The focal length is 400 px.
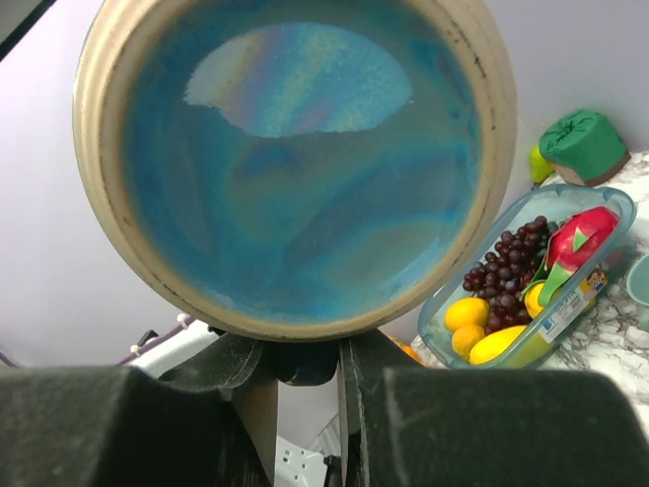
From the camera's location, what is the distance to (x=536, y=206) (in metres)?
0.76

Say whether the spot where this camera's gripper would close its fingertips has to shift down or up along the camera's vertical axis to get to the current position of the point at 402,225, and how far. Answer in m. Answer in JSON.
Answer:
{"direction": "up", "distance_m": 0.024}

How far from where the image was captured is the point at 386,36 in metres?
0.08

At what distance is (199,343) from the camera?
1.254 feet

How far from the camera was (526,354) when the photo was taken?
555mm

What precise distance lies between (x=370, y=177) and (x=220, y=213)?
34 mm

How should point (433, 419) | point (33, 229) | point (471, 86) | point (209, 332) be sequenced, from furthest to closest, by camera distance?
1. point (33, 229)
2. point (209, 332)
3. point (471, 86)
4. point (433, 419)

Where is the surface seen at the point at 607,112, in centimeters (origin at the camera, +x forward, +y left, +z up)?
(70.1, -50.0, 23.8)

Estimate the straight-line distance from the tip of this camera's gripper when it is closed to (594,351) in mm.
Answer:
552

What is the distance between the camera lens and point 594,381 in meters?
0.04

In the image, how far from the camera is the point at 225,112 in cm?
8.0

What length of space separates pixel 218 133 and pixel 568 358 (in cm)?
62.8

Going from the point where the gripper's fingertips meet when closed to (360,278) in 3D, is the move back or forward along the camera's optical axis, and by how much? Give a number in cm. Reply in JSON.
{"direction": "back", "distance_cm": 5.5}

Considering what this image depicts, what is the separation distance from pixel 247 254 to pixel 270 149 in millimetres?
23

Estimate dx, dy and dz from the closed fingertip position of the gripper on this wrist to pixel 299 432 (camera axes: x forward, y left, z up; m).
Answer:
(0.717, 0.054, -0.389)

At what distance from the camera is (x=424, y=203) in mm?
92

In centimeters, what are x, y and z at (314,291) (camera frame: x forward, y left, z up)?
(9.4, 0.3, -1.1)

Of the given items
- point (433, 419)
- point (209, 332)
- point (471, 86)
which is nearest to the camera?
point (433, 419)

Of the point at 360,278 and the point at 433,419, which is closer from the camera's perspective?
the point at 433,419

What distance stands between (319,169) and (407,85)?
0.03 m

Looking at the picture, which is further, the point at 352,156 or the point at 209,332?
the point at 209,332

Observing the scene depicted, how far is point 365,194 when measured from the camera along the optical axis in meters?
0.09

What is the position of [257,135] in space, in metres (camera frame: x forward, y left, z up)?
(0.082, 0.014, 0.023)

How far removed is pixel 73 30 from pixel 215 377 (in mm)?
804

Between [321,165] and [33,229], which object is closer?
[321,165]

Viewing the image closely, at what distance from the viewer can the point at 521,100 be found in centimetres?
83.6

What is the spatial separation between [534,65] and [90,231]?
869 mm
